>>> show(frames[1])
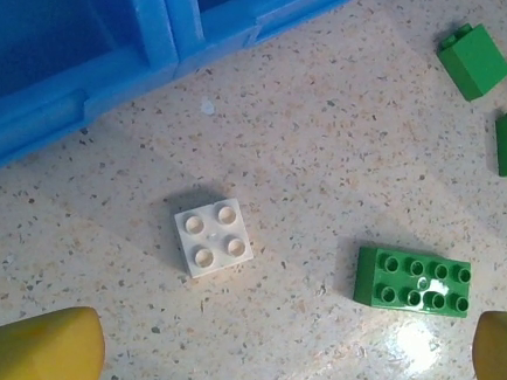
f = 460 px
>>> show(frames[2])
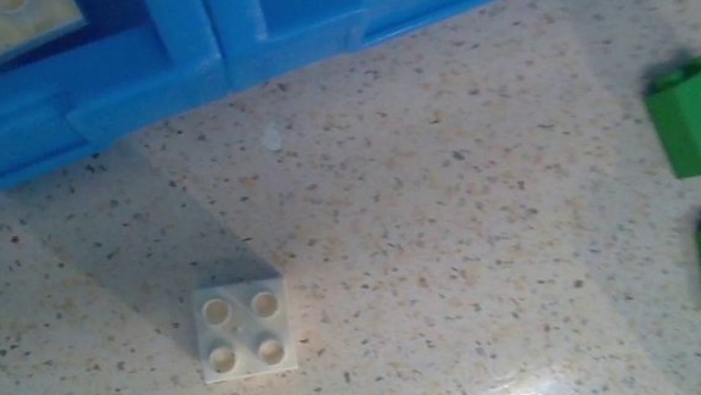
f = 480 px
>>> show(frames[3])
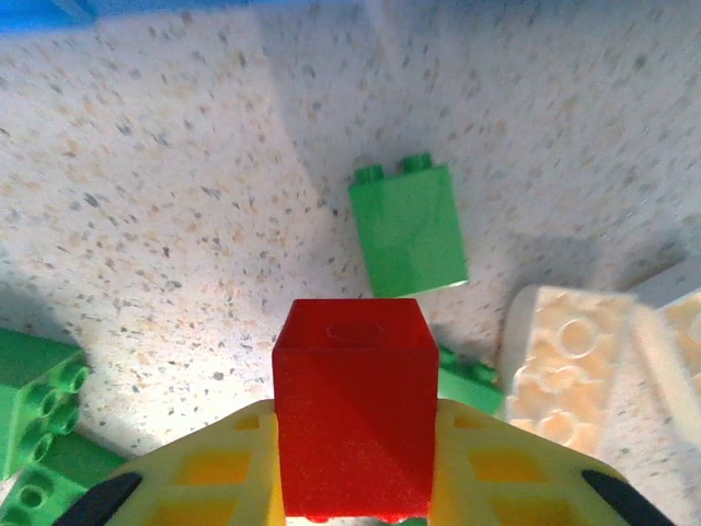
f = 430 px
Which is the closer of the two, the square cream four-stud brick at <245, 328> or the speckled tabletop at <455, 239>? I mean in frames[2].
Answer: square cream four-stud brick
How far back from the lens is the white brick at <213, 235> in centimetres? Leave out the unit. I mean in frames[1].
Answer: 21.8
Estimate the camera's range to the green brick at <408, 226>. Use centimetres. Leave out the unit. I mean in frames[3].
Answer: 13.3
